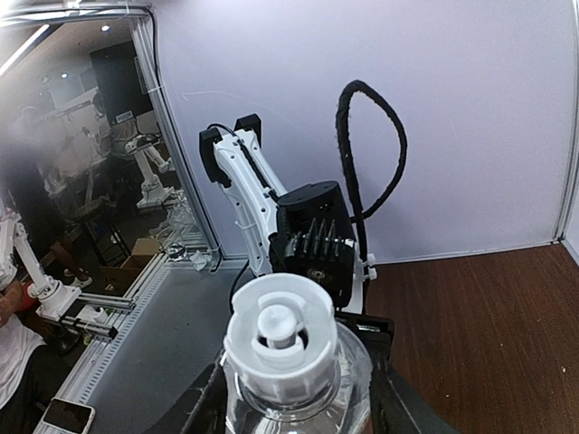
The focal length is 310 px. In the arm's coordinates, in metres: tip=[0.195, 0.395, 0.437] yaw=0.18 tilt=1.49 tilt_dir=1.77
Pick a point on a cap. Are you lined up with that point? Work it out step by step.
Cap: pixel (281, 342)
Spot straight below the gripper: (298, 379)
Offset right in the picture: about 0.001 m
Offset up in the picture: about -0.006 m, after correcting for the viewing angle (in raw pixels, the point is above the landing spot)
Picture right, in the arm's axes = (cos(yaw), sin(yaw)) = (cos(0.18), sin(0.18)) = (0.984, 0.179)
Picture up, in the arm's axes = (-sin(yaw), cos(yaw)) = (-0.179, 0.984)
Move = offset right * picture right + offset up * picture up = 0.001 * (0.984, 0.179) + (-0.006) * (-0.179, 0.984) = (0.002, -0.006) m
New position = tip + move = (0.195, 0.395) + (0.002, -0.006) = (0.197, 0.389) m
Distance to move = sqrt(0.002^2 + (-0.006)^2) = 0.006 m
Lined up (within 0.02 m)? 0.006 < 0.02, so yes
